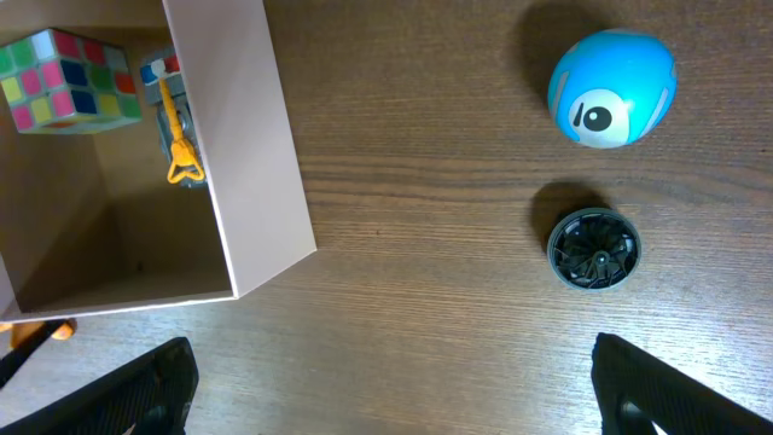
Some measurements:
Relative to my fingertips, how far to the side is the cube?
The lateral move that lines the hand up with the cube is 0.213 m left.
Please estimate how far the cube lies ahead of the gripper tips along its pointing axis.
For the fingertips to be even with the cube, the arm must advance 0.200 m.
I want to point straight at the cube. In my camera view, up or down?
In image space, the end effector points at the cube after moving up.
